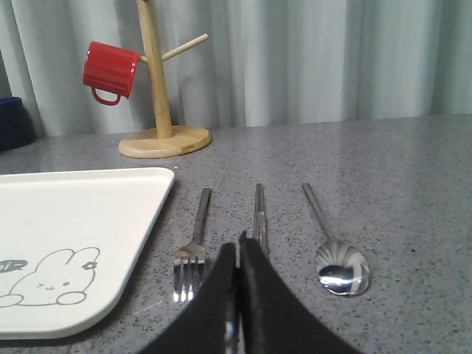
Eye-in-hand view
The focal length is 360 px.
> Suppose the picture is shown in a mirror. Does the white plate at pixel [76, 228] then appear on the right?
yes
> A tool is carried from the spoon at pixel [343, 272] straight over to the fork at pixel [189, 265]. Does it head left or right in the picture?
left
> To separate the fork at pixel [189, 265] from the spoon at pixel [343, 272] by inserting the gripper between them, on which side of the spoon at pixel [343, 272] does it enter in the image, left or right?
left
